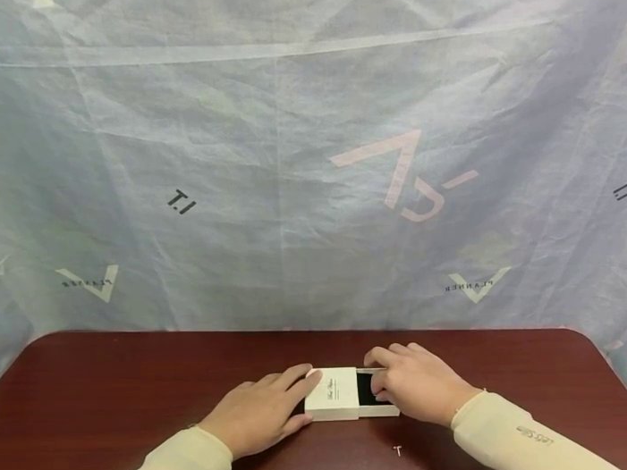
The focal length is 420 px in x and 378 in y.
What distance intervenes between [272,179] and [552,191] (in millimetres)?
400

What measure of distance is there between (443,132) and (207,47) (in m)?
0.27

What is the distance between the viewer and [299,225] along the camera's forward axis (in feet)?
1.91

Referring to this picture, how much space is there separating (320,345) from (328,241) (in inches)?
10.50

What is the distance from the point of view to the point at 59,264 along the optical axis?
0.72m

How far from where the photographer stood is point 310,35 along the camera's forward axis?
0.43 metres

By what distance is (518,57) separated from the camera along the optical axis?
1.439ft

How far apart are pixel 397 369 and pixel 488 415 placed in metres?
0.13

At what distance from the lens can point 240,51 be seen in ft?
1.47

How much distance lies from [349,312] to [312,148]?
35.5cm

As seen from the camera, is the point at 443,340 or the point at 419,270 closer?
the point at 419,270

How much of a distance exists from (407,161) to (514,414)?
345 mm

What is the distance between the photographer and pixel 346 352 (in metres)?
0.74

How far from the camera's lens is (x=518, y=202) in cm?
60.0

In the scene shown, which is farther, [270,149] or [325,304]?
[325,304]

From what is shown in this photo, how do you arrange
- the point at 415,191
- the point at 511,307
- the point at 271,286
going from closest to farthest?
the point at 415,191
the point at 271,286
the point at 511,307

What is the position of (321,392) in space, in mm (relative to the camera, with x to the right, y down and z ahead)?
(13, 260, 618)

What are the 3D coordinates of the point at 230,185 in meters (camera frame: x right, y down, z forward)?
(-0.101, -0.067, 0.547)

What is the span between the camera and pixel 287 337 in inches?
30.40

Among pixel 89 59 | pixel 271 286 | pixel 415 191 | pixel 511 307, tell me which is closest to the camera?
pixel 89 59

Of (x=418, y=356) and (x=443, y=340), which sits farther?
(x=443, y=340)

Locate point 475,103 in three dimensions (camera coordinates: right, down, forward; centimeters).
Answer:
(18.2, -16.5, 46.6)

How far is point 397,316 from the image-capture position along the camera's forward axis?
753 mm
